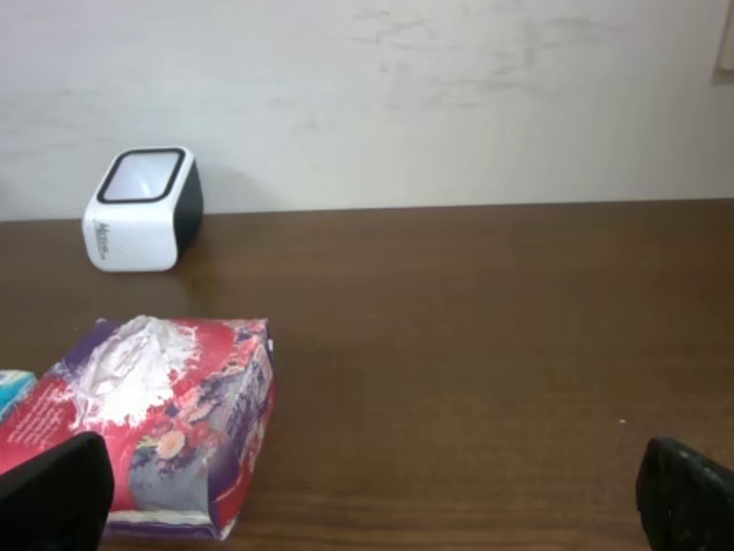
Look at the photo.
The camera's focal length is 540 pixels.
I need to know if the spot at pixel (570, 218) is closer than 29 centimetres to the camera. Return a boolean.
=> false
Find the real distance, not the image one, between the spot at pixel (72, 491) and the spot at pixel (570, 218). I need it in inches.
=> 22.3 inches
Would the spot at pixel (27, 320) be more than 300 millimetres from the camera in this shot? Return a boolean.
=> true
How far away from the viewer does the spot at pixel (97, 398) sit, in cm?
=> 27.7 centimetres
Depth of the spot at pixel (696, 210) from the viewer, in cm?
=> 57.5 centimetres
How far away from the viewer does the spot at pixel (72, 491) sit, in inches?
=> 3.3 inches
